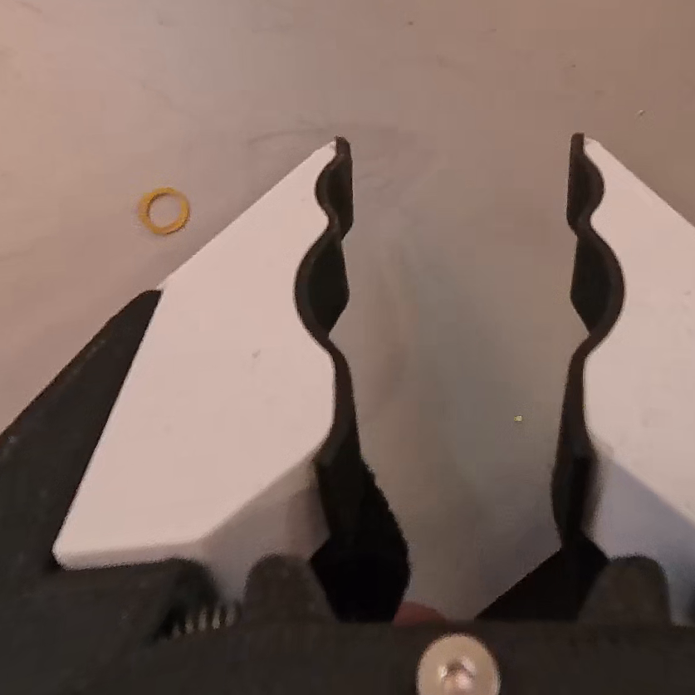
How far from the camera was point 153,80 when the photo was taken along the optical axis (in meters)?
0.191

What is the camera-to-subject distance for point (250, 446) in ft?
0.253

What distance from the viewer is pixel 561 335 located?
0.629 ft

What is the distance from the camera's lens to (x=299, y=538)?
0.078 metres

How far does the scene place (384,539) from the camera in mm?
197

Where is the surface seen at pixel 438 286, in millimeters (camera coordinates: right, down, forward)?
(28, -19, 192)

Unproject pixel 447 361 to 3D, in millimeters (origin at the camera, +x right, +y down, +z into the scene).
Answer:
(31, 2, 193)

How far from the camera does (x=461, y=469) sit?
195mm

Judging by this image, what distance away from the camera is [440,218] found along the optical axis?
19.1 centimetres

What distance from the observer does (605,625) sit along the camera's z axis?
0.181ft

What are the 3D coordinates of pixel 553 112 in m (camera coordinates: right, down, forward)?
(0.064, -0.072, 0.187)

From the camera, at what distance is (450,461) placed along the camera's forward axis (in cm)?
19.5
